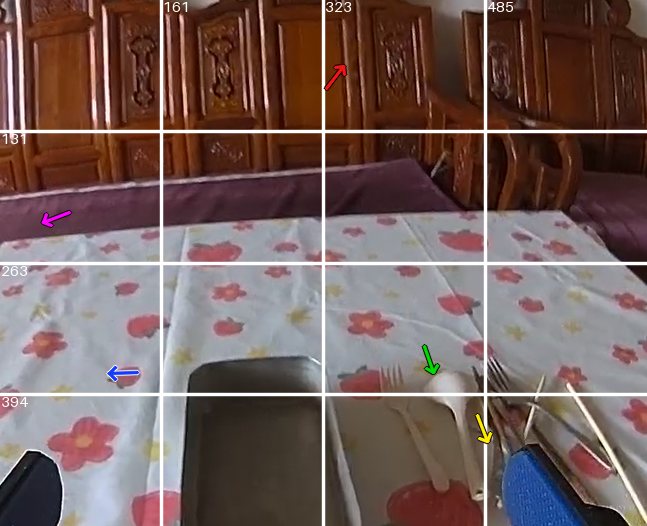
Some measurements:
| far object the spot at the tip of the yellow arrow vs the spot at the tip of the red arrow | the spot at the tip of the red arrow |
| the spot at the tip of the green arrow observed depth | 56.2 centimeters |
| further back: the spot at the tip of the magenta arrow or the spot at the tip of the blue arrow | the spot at the tip of the magenta arrow |
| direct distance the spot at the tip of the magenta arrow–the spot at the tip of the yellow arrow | 113.9 centimeters |
